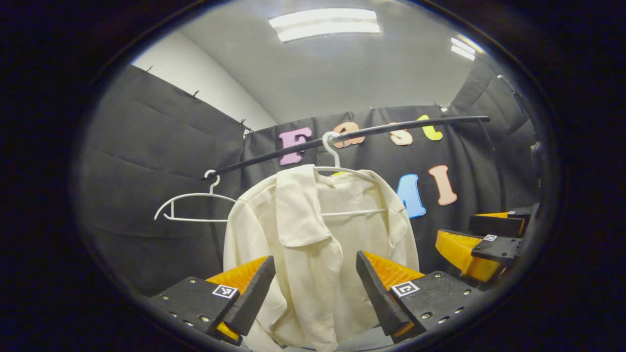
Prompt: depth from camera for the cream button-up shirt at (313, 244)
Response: around 22.1 cm

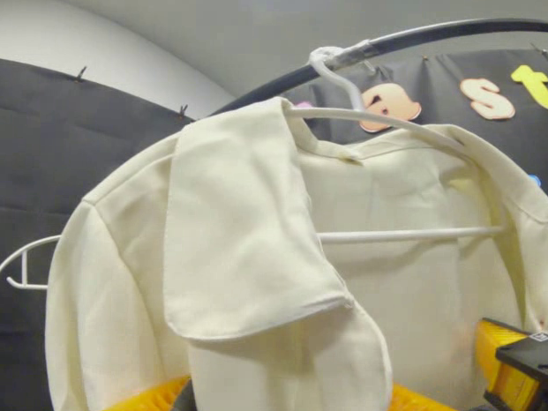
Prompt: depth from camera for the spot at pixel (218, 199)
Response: around 12.8 cm

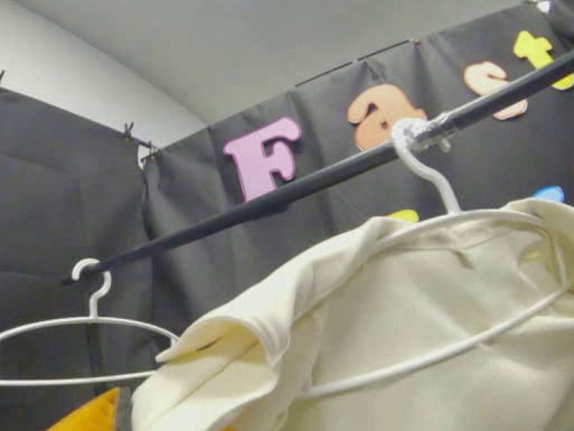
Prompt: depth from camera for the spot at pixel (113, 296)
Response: around 89.7 cm

